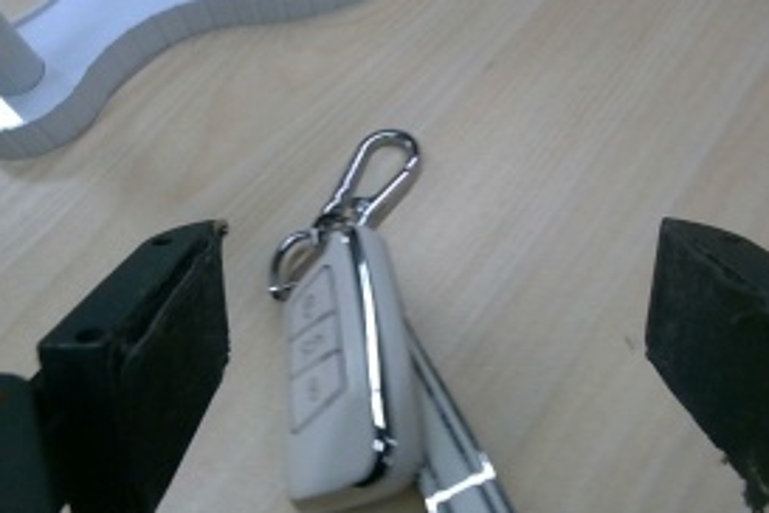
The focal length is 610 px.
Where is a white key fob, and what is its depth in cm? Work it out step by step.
Location: (356, 438)
Edges: (350, 226), (355, 503)
Span in the image = sqrt((355 - 350)^2 + (503 - 226)^2) = 277 px
True span ≈ 6.7 cm
Depth = focal length * true span / span in the image = 610 * 6.7 / 277 = 14.8 cm
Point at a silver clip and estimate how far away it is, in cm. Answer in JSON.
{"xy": [353, 209], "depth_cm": 19.7}
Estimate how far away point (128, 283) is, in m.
0.077
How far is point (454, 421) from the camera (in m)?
0.163
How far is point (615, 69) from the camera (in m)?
0.221
